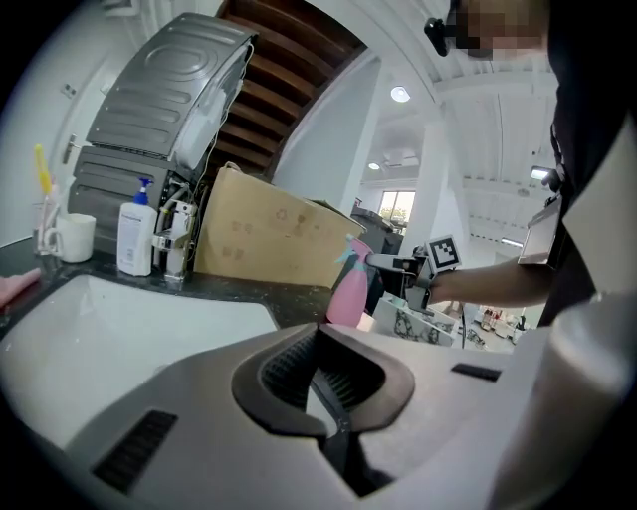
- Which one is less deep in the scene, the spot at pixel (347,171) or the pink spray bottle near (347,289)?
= pink spray bottle near (347,289)
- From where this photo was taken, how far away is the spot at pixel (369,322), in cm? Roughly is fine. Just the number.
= 38
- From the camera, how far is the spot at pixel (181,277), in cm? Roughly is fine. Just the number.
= 28
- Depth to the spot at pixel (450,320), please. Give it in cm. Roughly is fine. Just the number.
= 79
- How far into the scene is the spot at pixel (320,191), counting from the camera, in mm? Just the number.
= 972
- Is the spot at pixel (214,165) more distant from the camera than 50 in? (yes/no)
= Yes
